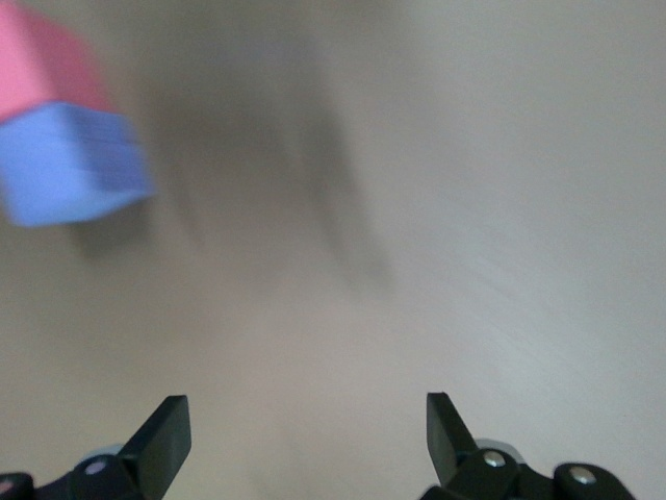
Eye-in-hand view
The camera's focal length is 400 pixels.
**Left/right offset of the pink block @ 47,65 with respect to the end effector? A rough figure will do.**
7 in to the left

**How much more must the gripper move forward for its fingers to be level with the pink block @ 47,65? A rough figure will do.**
Around 4 in

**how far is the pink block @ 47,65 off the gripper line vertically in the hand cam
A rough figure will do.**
7 in up

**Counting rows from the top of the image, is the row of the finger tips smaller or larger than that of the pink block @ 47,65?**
Larger

